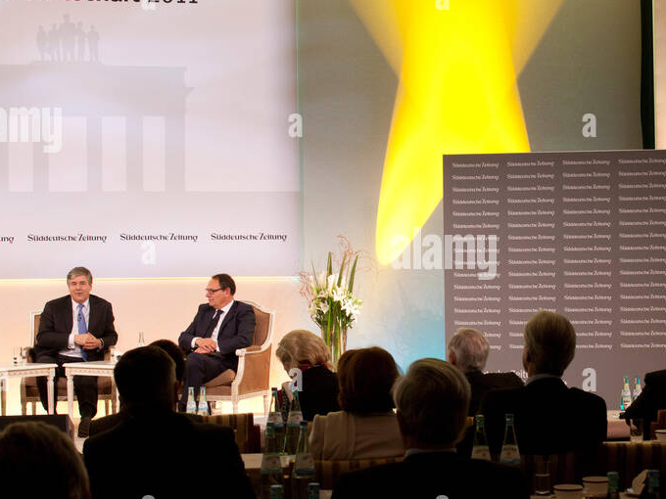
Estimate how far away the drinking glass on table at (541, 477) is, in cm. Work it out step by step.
Opposite edges: (542, 455), (542, 495)
Real size ≈ 13.6 cm
Size in pixels = 495 - 455 = 40 px
Focal length ≈ 1030 px
Depth = focal length * real size / size in pixels = 1030 * 13.6 / 40 = 350.2 cm
